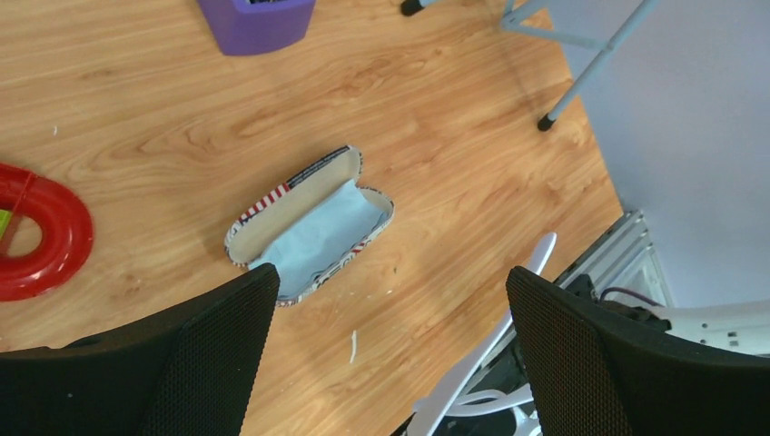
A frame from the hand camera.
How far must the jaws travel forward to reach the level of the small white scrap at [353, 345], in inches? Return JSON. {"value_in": 3.4}
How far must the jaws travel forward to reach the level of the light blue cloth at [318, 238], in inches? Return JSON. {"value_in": 6.3}
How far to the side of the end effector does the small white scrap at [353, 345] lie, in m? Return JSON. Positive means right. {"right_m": -0.042}
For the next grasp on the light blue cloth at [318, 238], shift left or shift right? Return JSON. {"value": "left"}
